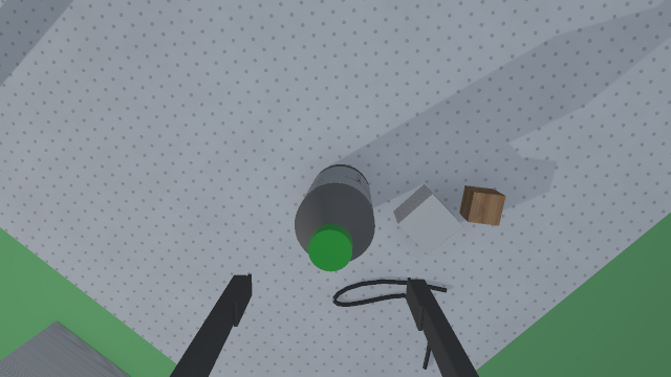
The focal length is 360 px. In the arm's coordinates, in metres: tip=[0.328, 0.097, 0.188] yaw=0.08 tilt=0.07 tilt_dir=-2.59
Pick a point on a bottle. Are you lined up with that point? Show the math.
Bottle: at (334, 217)
Spot straight below the gripper: (342, 198)
Gap right in the picture ≈ -0.005 m
Gap up in the picture ≈ -0.010 m
Picture right, in the arm's axes = (cos(yaw), sin(yaw)) = (cos(0.08), sin(0.08)) = (0.997, 0.080)
Picture up, in the arm's axes = (-sin(yaw), cos(yaw)) = (-0.080, 0.997)
Move = gap right × picture right + gap up × picture up = -0.005 × (0.997, 0.080) + (-0.010) × (-0.080, 0.997) = (-0.004, -0.010) m
Goal = tip + move = (0.328, 0.097) + (-0.004, -0.010) = (0.324, 0.087) m
Length of the move = √((-0.004)² + (-0.010)²) = 0.011 m
Lined up (within 0.02 m)? 0.011 < 0.02, so yes
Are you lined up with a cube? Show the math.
Cube: at (427, 220)
Spot straight below the gripper: (342, 198)
Gap right in the picture ≈ 0.083 m
Gap up in the picture ≈ -0.039 m
Picture right, in the arm's axes = (cos(yaw), sin(yaw)) = (cos(0.08), sin(0.08)) = (0.997, 0.080)
Picture up, in the arm's axes = (-sin(yaw), cos(yaw)) = (-0.080, 0.997)
Move = gap right × picture right + gap up × picture up = 0.083 × (0.997, 0.080) + (-0.039) × (-0.080, 0.997) = (0.086, -0.032) m
Goal = tip + move = (0.328, 0.097) + (0.086, -0.032) = (0.414, 0.065) m
Length of the move = √(0.086² + (-0.032)²) = 0.092 m
Lined up (within 0.02 m)? 0.092 ≥ 0.02, so no
